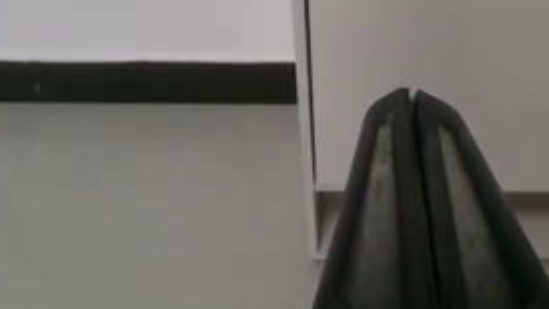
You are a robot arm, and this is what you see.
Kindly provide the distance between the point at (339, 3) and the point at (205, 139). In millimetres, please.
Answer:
436
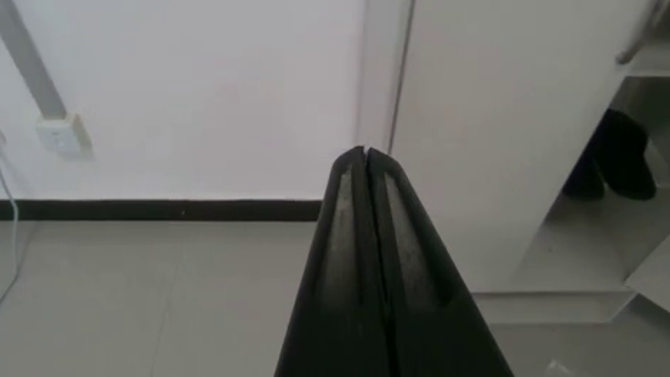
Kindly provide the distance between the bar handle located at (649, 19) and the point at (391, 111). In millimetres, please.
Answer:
247
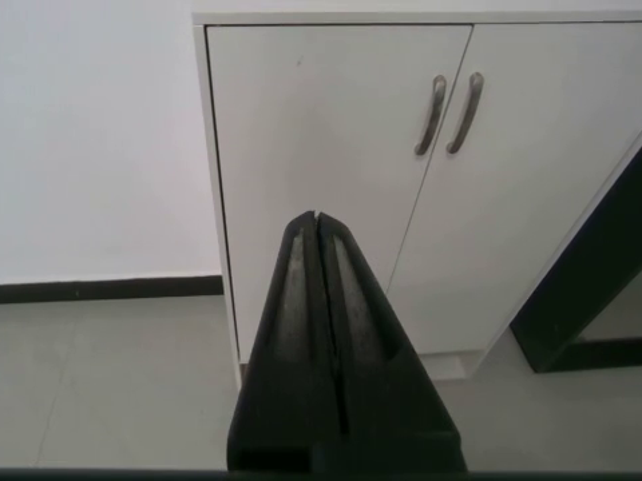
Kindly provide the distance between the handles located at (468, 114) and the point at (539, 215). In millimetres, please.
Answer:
225
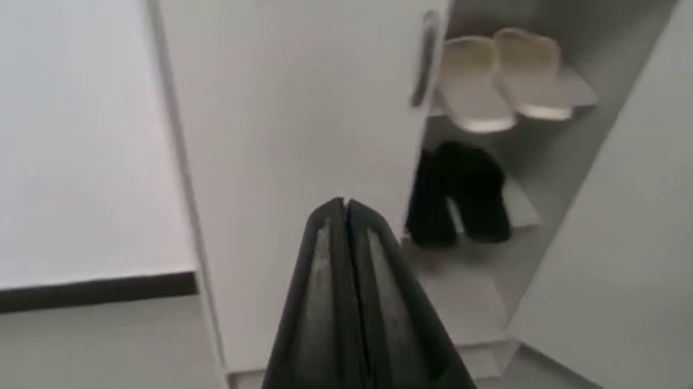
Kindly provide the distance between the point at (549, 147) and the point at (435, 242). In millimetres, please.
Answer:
205
